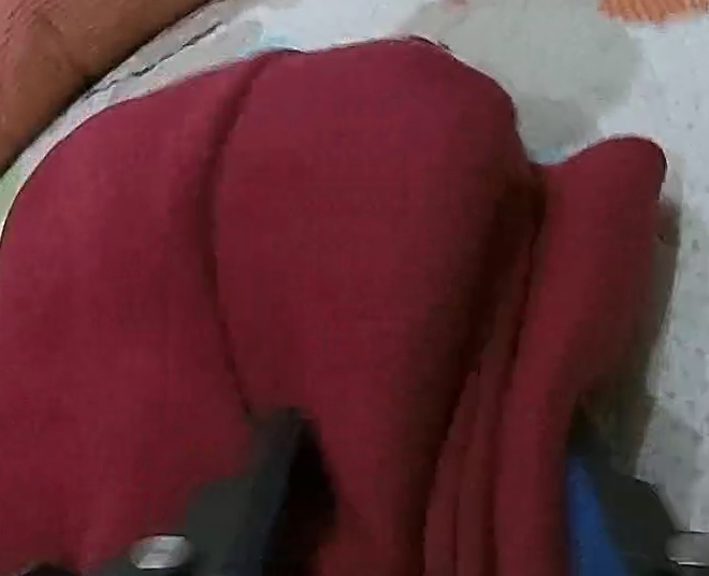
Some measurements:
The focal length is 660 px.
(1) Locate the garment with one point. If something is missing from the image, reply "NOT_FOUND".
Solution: (300,270)
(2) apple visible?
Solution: nope
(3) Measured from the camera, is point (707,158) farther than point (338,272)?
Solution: yep
